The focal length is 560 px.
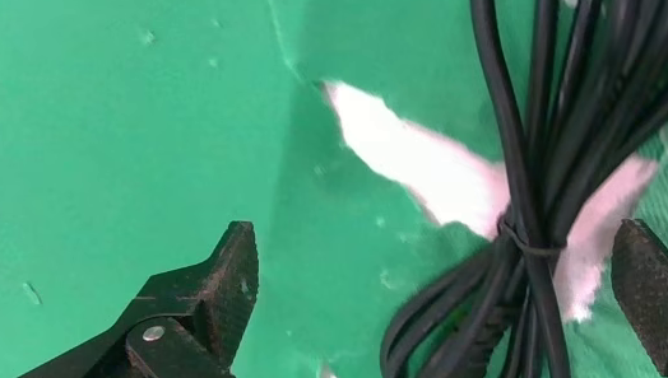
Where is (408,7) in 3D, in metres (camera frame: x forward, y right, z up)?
(0.169, 0.023, 0.055)

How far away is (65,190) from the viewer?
278mm

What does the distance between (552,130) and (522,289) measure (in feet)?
0.160

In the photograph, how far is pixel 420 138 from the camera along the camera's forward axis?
18.1cm

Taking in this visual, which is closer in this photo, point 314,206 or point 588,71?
point 588,71

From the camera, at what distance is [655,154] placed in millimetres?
146

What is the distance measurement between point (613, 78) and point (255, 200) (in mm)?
140

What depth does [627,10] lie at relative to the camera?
0.404 feet

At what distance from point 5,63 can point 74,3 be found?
0.057 metres

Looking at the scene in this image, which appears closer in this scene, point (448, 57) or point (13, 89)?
point (448, 57)

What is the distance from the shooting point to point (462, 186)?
0.179m

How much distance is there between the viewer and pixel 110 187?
0.263m

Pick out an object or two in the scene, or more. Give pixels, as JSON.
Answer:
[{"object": "thick black coiled power cord", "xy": [548, 166]}]

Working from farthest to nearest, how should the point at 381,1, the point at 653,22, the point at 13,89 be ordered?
the point at 13,89
the point at 381,1
the point at 653,22

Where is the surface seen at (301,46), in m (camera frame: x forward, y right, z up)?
(0.192, -0.010, 0.048)

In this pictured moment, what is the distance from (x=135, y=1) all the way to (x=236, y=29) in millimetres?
47

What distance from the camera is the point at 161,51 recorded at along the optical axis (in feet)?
0.732

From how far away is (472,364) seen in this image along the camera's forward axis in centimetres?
17.2
